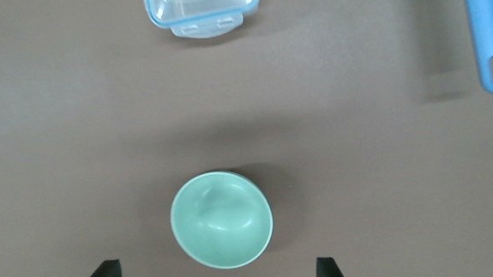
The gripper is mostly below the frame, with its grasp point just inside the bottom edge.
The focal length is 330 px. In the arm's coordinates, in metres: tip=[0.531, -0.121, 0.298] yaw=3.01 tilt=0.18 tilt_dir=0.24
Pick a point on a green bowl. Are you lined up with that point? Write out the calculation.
Green bowl: pixel (220, 213)
Where the gripper would land: (267, 148)
Gap right in the picture ~ -0.066 m
Gap up in the picture ~ -0.094 m
Picture right, in the arm's axes = (cos(yaw), sin(yaw)) = (cos(3.01), sin(3.01)) = (-0.991, 0.131)
Picture up, in the arm's axes = (-sin(yaw), cos(yaw)) = (-0.131, -0.991)
Move = gap right * picture right + gap up * picture up = -0.066 * (-0.991, 0.131) + (-0.094) * (-0.131, -0.991) = (0.078, 0.085) m
Goal = tip + move = (0.531, -0.121) + (0.078, 0.085) = (0.609, -0.036) m
Distance to move = sqrt(0.078**2 + 0.085**2) = 0.115 m
Lined up (within 0.02 m)? 0.115 >= 0.02, so no
